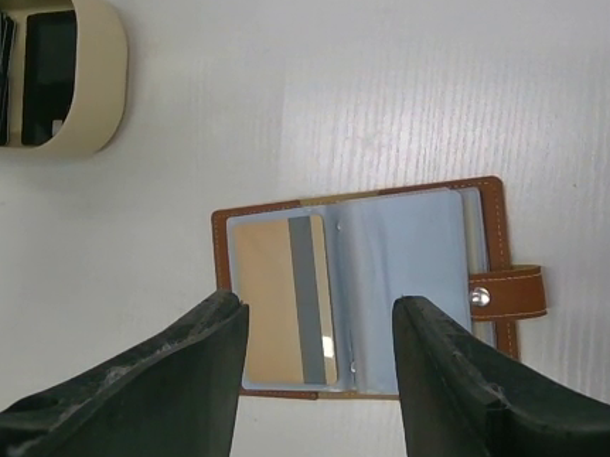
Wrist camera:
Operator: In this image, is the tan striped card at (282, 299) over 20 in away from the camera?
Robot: Nope
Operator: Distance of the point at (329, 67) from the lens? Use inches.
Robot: 11.0 in, roughly.
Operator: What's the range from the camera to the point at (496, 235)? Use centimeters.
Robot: Roughly 24.5 cm.
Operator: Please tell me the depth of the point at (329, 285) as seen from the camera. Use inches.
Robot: Its depth is about 10.8 in.
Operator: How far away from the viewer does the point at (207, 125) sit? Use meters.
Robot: The point at (207, 125) sits about 0.309 m away.
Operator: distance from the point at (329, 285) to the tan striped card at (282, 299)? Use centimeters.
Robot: That's roughly 2.7 cm.
